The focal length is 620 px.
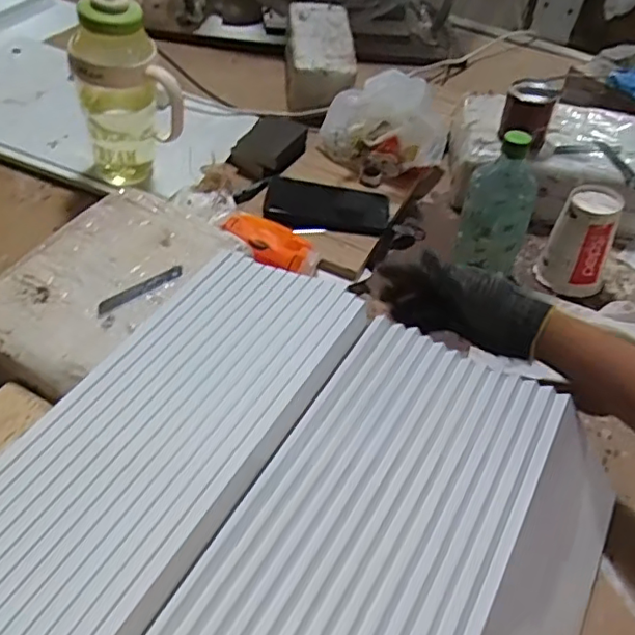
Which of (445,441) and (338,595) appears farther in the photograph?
(445,441)

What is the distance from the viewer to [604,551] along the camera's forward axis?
571mm

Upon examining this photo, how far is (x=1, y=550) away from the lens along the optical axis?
0.49 m

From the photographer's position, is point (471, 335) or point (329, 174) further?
point (329, 174)

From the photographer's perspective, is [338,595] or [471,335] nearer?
[338,595]

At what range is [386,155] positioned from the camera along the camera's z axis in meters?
0.88

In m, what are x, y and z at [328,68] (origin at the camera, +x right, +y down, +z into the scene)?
(0.018, -0.405, 1.013)

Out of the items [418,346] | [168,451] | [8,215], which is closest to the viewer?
[168,451]

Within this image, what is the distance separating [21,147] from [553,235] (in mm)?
753

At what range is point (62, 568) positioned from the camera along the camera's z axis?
19.18 inches

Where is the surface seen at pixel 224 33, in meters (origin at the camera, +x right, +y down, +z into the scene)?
(-0.184, -0.564, 1.235)

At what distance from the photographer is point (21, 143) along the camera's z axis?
91.1 cm

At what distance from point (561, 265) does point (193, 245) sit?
17.76 inches

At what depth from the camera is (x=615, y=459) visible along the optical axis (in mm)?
639

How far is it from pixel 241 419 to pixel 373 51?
0.91m

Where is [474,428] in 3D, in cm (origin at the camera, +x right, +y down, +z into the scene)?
(13.9, 9.8, 54.9)

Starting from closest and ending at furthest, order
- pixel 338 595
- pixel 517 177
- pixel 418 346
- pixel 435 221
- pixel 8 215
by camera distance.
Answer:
pixel 338 595 < pixel 418 346 < pixel 517 177 < pixel 8 215 < pixel 435 221

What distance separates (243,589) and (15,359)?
297 millimetres

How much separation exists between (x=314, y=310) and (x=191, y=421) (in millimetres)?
157

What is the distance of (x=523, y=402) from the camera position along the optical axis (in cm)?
56.4

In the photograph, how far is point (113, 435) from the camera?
1.769ft

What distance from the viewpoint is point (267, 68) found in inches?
44.50

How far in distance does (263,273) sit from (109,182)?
37.9 centimetres
